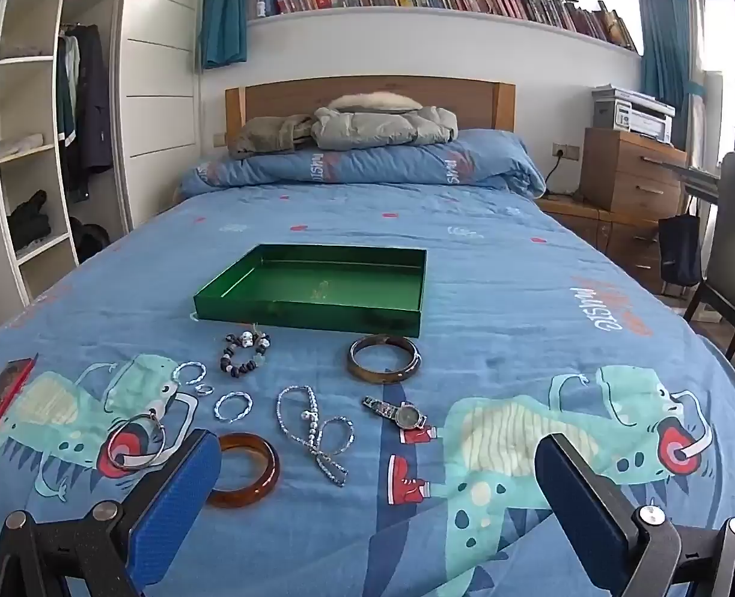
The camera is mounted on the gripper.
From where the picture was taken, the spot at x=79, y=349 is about 415 mm away.
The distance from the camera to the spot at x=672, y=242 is 1317 mm.
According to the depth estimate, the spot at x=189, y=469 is 85 mm from the camera.
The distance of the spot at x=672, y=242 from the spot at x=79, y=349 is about 2111 mm.
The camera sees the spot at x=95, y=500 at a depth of 222 mm.
